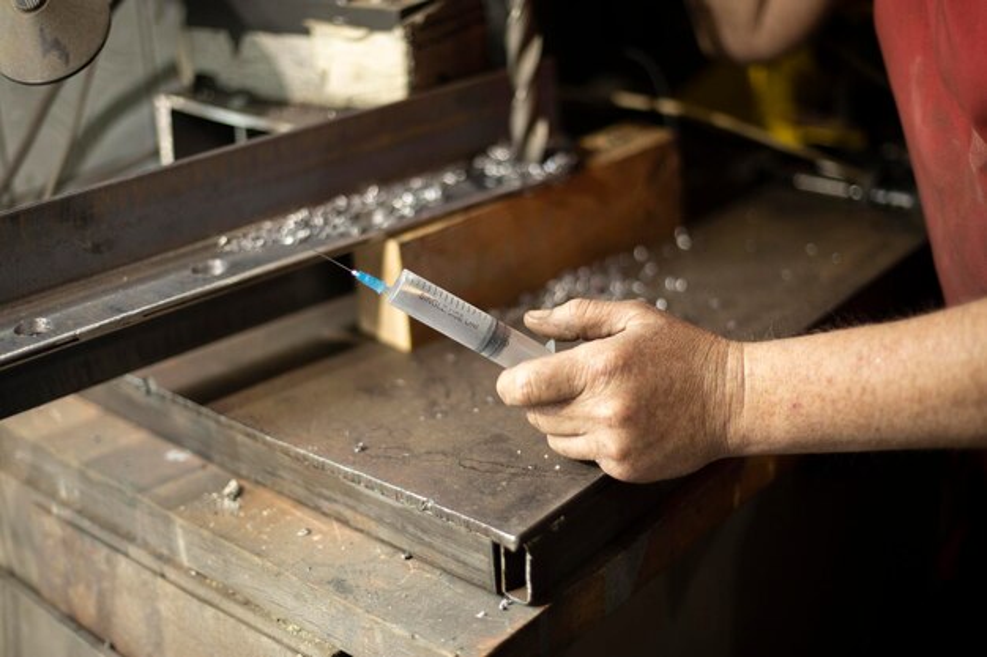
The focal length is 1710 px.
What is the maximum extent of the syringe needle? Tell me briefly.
I'd guess 4.9 cm.
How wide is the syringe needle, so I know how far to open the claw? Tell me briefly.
That'd be about 0.5 cm.
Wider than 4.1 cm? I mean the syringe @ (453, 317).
no
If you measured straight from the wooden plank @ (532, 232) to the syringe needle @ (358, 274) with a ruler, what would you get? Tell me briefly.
Approximately 24.9 cm.
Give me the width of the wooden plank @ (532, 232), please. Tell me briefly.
I'd estimate 6.2 cm.
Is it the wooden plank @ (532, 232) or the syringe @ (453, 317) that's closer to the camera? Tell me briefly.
The syringe is closer to the camera.
